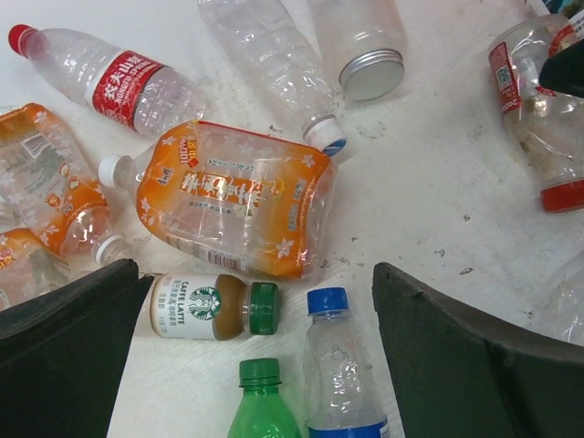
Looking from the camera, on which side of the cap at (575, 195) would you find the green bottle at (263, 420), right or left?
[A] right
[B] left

B

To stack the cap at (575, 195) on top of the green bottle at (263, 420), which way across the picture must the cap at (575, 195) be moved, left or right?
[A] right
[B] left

B

